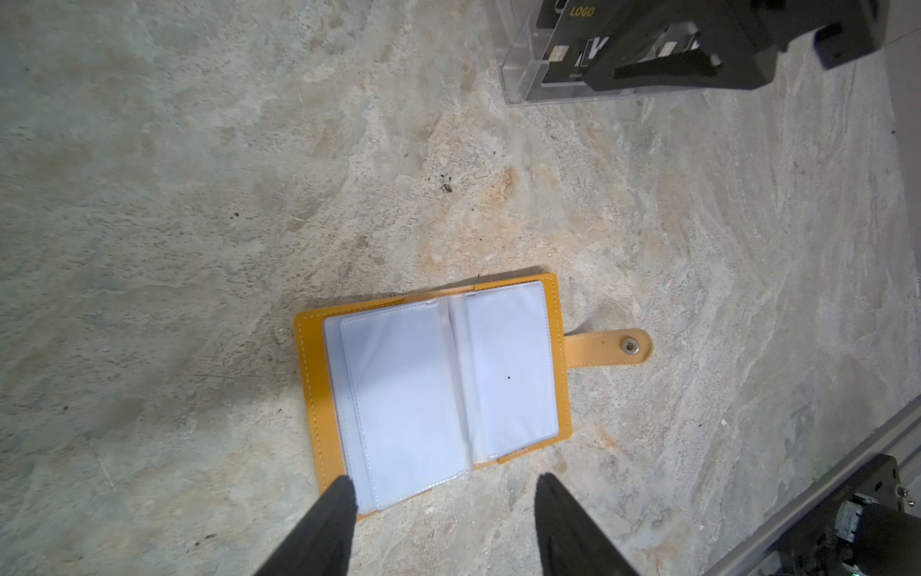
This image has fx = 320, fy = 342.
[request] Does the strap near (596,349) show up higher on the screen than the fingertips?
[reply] yes
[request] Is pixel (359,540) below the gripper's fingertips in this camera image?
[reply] yes
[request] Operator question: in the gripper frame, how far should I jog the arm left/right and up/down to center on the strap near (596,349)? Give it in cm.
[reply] right by 9.7 cm, down by 3.2 cm
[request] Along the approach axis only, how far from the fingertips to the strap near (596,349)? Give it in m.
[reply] 0.111 m
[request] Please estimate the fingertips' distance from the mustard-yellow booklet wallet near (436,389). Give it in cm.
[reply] 8.4 cm
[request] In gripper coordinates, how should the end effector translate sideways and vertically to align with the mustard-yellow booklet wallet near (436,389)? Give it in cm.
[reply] left by 0.6 cm, down by 3.3 cm
